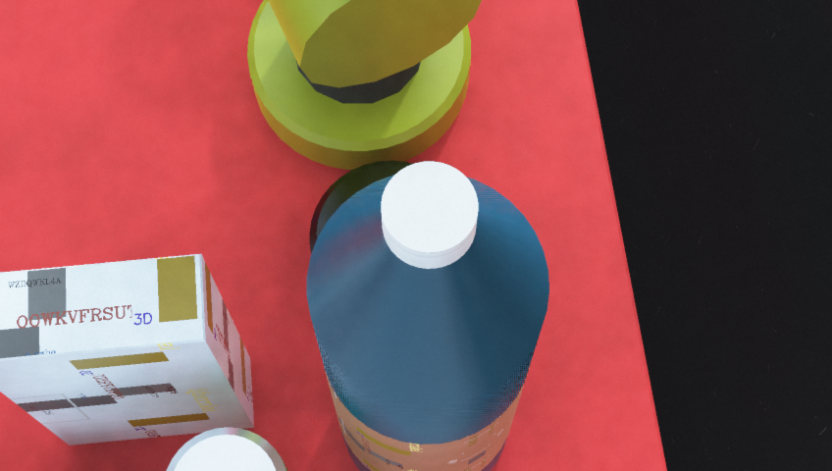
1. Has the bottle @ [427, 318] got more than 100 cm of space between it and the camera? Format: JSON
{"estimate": false}
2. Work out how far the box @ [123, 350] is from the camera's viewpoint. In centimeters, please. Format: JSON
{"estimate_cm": 55.0}
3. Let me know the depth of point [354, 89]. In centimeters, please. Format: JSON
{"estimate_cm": 71.9}
